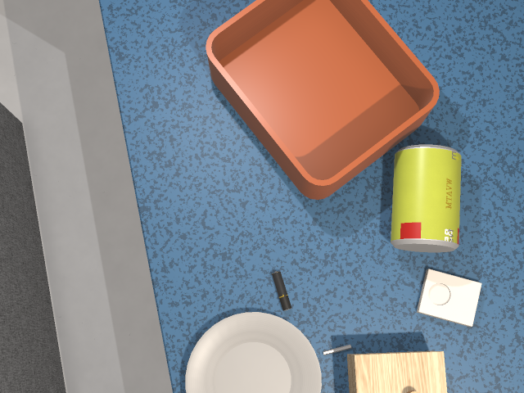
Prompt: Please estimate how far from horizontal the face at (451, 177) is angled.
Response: 35 deg

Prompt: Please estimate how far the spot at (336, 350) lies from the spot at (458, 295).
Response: 152 mm

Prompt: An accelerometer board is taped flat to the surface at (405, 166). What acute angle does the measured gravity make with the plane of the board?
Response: 39 deg

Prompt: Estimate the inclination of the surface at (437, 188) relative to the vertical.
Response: 83 deg

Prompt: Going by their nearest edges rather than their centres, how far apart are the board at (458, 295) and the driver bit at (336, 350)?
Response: 84 mm

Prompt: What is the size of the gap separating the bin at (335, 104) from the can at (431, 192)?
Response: 10 mm

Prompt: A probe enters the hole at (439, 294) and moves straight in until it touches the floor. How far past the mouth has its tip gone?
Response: 3 mm

